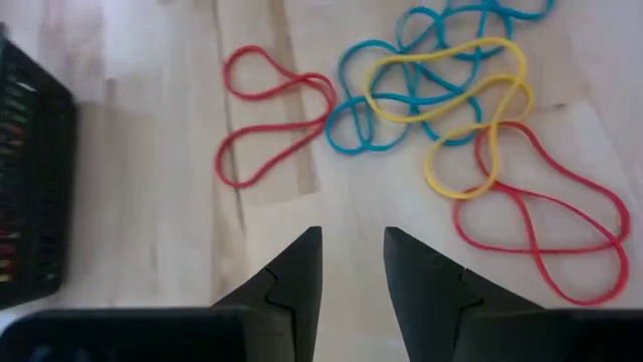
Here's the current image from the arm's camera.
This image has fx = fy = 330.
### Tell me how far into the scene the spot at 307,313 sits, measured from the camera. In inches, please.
2.8 in or so.

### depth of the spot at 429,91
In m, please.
0.163 m from the camera.

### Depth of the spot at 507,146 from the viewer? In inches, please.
That's 5.9 in.

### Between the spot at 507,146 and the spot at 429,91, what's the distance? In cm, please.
The distance is about 4.5 cm.

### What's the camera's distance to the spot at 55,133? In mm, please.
Roughly 194 mm from the viewpoint.

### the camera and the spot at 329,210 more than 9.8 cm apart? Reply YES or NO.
YES

